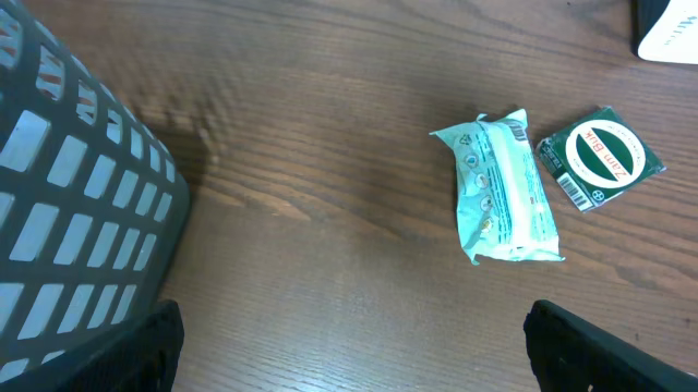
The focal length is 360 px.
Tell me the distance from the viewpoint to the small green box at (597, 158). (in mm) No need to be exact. The small green box appears at a camera distance of 266 millimeters.
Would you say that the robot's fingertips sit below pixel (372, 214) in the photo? Yes.
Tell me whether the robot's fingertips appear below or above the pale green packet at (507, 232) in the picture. The robot's fingertips appear below the pale green packet at (507, 232) in the picture.
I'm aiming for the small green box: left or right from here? Compared with the jaws, the small green box is off to the right.
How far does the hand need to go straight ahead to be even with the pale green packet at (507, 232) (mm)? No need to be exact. In the pointing direction, the distance still to close between the jaws and the pale green packet is 141 millimeters.
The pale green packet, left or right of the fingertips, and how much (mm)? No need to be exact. The lateral move that lines the hand up with the pale green packet is 109 millimeters to the right.
